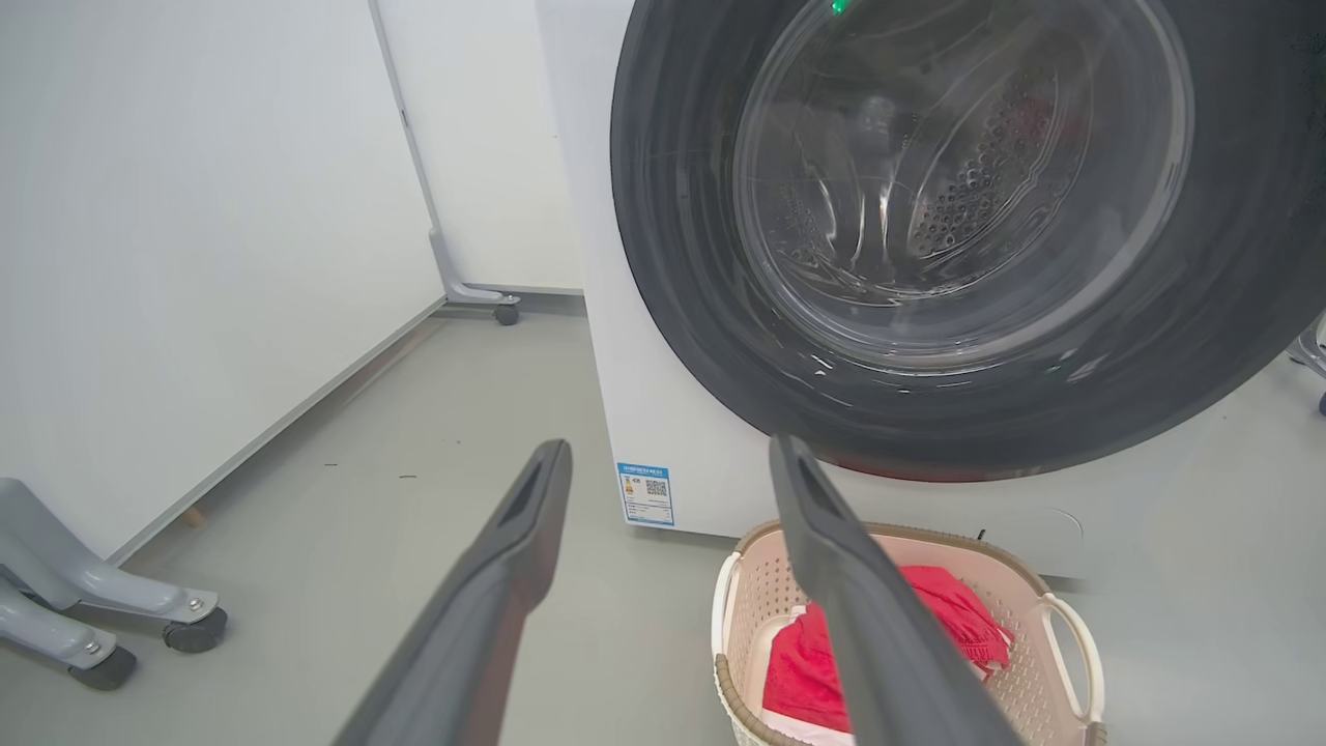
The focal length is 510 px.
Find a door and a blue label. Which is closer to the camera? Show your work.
Door: at (684, 259), depth ≈ 45.0 cm
Blue label: at (645, 493), depth ≈ 66.9 cm
Comparison: 45.0 < 66.9
Answer: door
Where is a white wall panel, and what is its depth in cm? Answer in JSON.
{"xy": [206, 259], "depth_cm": 68.0}
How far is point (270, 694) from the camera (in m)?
0.45
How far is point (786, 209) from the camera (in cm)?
45.7
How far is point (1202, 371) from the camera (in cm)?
33.2
